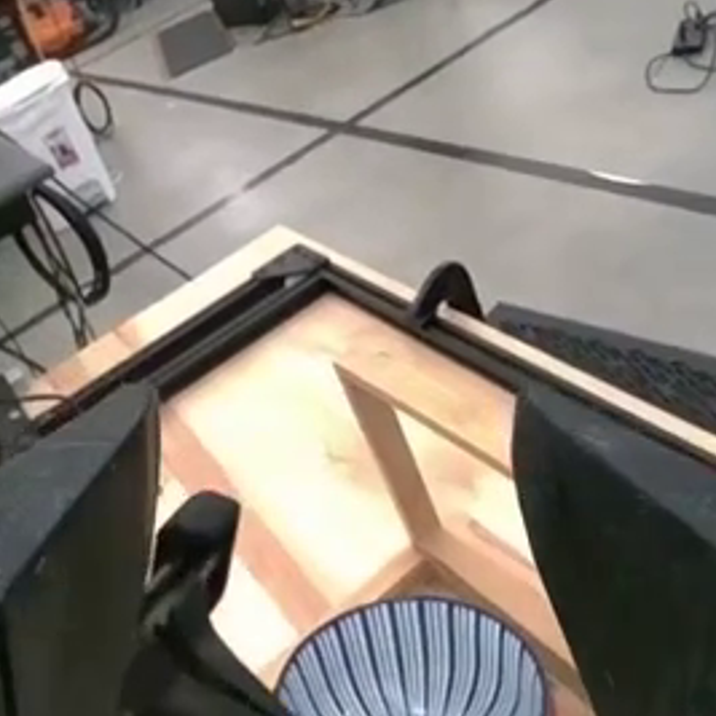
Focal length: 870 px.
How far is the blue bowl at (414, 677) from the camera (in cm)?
41.8
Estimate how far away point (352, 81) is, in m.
4.05
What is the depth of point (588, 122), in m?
2.88
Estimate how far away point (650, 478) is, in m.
0.08
